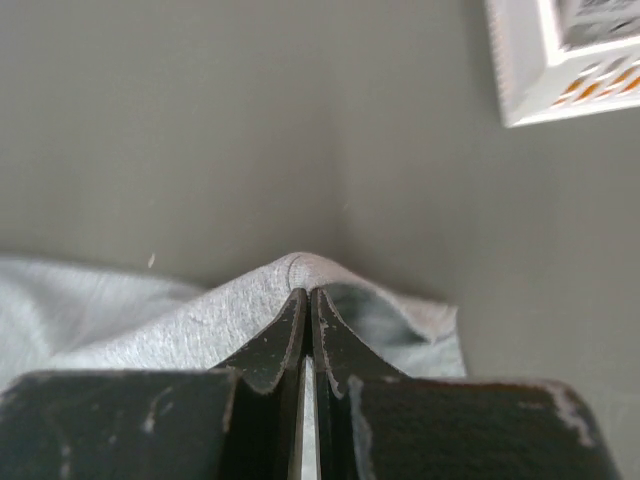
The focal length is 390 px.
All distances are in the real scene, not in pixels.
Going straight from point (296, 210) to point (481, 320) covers 153 millimeters.
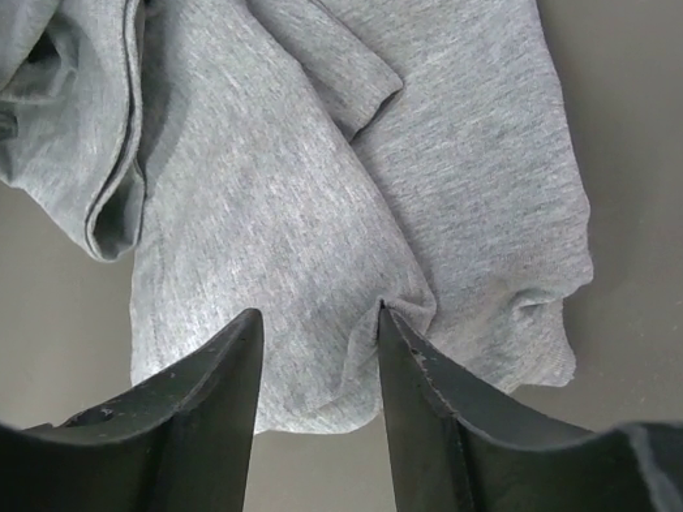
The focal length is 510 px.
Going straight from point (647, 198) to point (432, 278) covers 72 millimeters.
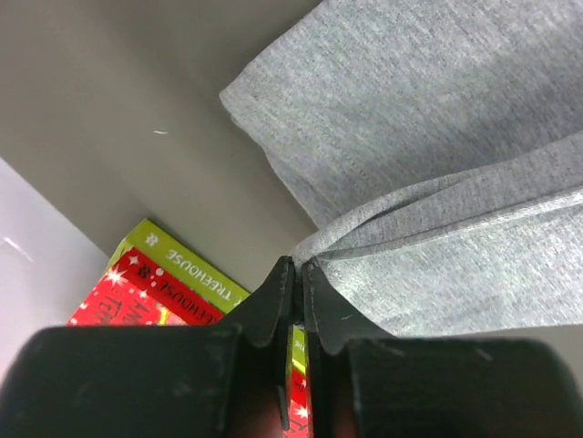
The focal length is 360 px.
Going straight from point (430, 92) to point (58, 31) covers 169 millimeters.
